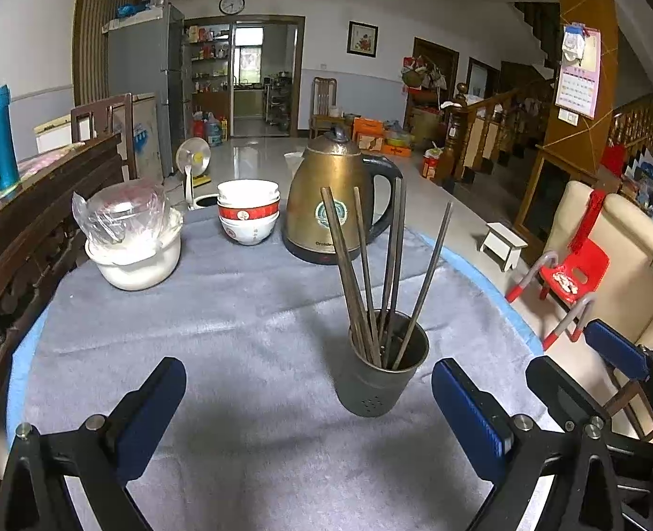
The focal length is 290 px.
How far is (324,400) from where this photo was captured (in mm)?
309

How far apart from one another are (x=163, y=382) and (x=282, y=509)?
8.69 inches

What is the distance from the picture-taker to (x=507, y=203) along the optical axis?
2.314 metres

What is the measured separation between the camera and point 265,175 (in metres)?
2.737

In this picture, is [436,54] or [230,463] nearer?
[230,463]

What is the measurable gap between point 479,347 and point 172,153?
2926 mm

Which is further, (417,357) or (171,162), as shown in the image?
(171,162)

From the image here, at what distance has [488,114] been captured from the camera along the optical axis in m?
2.528

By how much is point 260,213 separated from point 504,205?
2.620 m

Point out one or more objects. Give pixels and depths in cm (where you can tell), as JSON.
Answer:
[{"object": "plastic bag", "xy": [134, 236], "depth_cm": 35.5}, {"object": "brass electric kettle", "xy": [341, 205]}, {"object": "dark grey metal utensil cup", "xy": [382, 376], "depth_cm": 24.3}]

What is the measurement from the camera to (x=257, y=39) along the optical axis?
3.443 meters

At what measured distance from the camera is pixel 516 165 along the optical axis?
2.605 meters

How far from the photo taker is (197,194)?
218.0 centimetres

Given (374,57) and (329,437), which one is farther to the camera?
(374,57)

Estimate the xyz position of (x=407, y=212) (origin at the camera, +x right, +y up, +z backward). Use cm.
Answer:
(66.5, 42.9, -229.7)

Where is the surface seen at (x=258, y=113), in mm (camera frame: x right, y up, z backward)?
(-1103, 2549, -4329)

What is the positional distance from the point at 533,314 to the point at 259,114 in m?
4.685

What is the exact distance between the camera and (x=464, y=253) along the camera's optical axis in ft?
6.064
